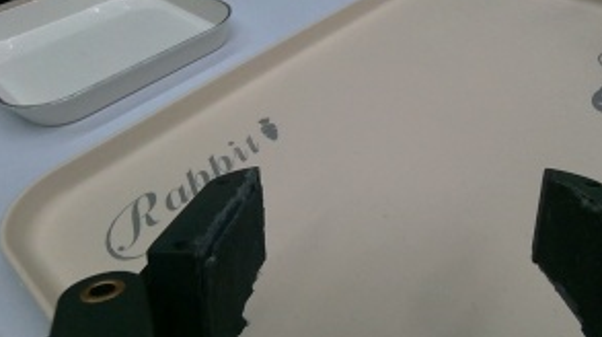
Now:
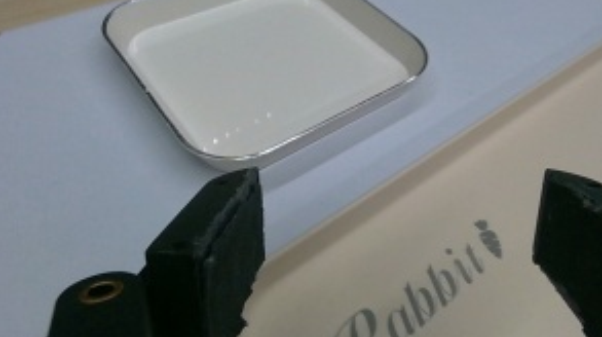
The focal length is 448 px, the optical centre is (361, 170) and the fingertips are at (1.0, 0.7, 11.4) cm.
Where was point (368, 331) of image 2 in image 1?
[148, 207]
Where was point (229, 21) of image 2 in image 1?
[72, 27]
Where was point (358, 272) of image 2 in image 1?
[148, 169]
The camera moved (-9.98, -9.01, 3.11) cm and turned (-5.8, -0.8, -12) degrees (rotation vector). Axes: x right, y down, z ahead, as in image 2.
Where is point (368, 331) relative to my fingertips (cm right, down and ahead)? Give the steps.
Match in image 1: (148, 207)
Lens distortion: small
With the camera's turn undone = (148, 207) rotated by (5.8, 0.8, 12) degrees = (157, 118)
Shift in y = 118 - 331 = -213 px
Pixels from centre = 118 - 170 = -52 px
Depth = (focal length * move down - pixels from centre * move ahead) / shift = (448 * (-9.01) - (-52) * 3.11) / (-213) = (-4036.48 - (-161.72)) / (-213) = -3874.76 / (-213) = 18.2 cm
Right of the camera = (x - centre x) * depth / focal length = (368 - 361) * 18.2 / 448 = 0.3 cm
Down from the camera = (y - centre y) * depth / focal length = (331 - 170) * 18.2 / 448 = 6.5 cm
Offset = (right, down, depth) - fingertips = (0.3, 6.5, 18.2) - (1.0, 0.7, 11.4) = (-0.7, 5.8, 6.8) cm
Would closing now pinch that exact spot? no
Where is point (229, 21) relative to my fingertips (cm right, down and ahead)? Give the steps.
Match in image 1: (72, 27)
Lens distortion: small
With the camera's turn undone = (72, 27) rotated by (5.8, 0.8, 12) degrees = (110, -83)
Shift in x = 110 - 229 = -119 px
Pixels from centre = 110 - 361 = -251 px
Depth = (focal length * move right - pixels from centre * move ahead) / shift = (448 * (-9.98) - (-251) * 3.11) / (-119) = (-4471.04 - (-780.61)) / (-119) = -3690.43 / (-119) = 31.0 cm
Right of the camera ~ -9.3 cm
Down from the camera ~ -10.4 cm
Offset = (right, down, depth) - fingertips = (-9.3, -10.4, 31.0) - (1.0, 0.7, 11.4) = (-10.3, -11.1, 19.6) cm
Would closing now pinch that exact spot? no
